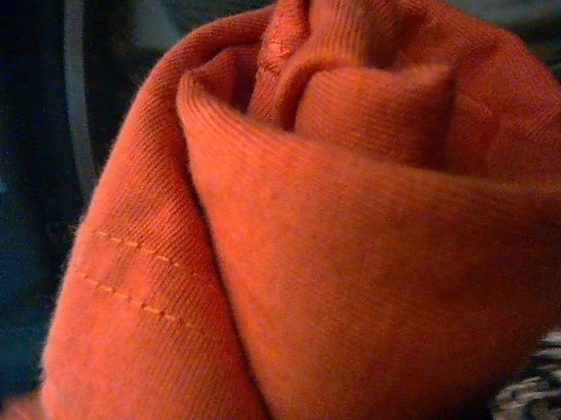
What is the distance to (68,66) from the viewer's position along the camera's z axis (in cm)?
17.5

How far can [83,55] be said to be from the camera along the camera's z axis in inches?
6.99

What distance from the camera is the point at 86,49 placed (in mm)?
177

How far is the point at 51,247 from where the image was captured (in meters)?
0.195

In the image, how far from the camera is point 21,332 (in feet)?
0.607

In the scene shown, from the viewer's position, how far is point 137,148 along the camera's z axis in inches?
2.36
